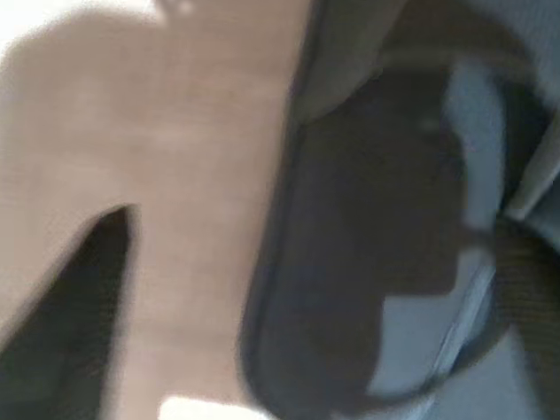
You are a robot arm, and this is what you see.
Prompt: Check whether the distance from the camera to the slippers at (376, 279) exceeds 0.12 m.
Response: Yes

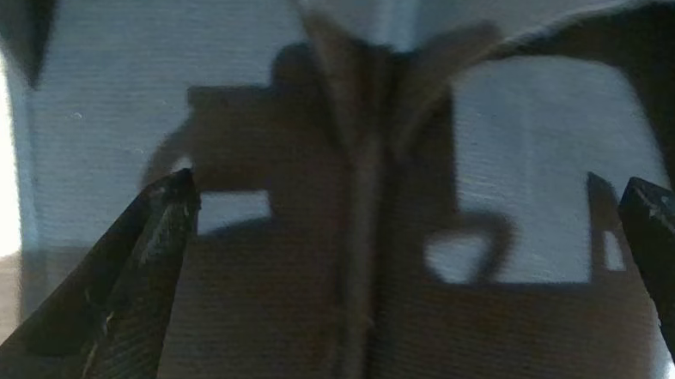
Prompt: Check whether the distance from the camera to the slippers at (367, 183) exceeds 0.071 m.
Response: Yes

